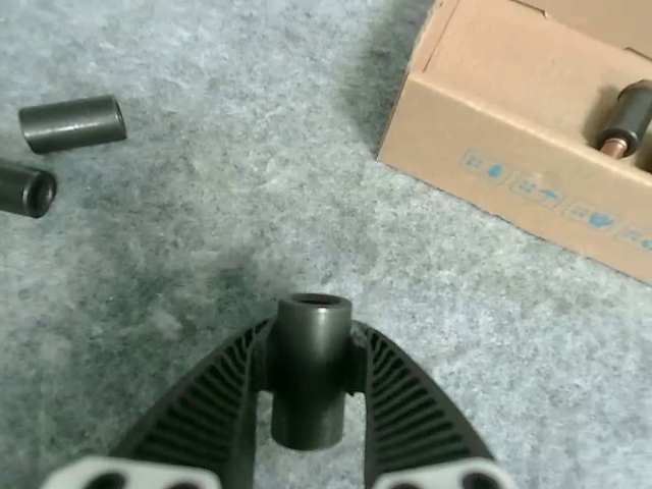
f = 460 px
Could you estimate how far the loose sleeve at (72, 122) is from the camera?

It's about 7.1 in away.

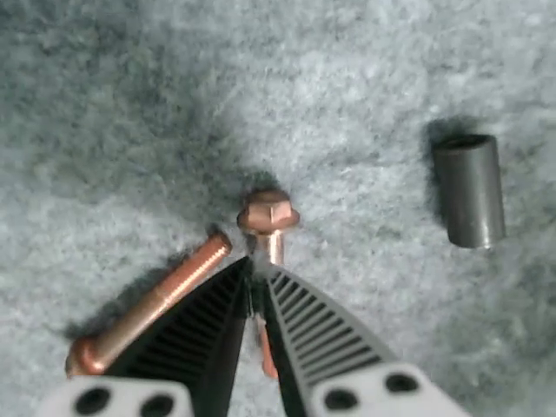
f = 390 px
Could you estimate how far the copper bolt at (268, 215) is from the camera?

It's about 4.9 in away.

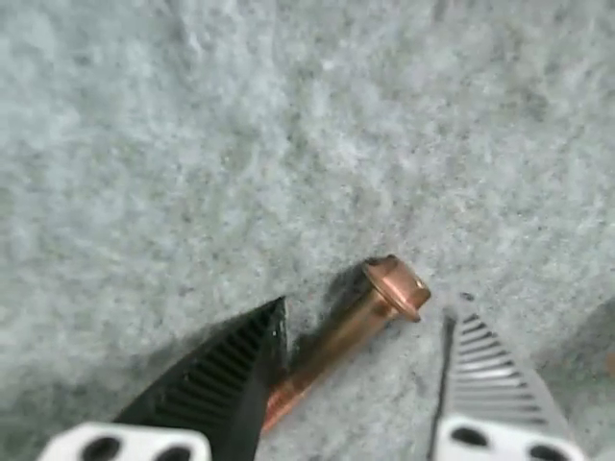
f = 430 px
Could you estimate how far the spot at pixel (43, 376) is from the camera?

It's about 4.0 in away.

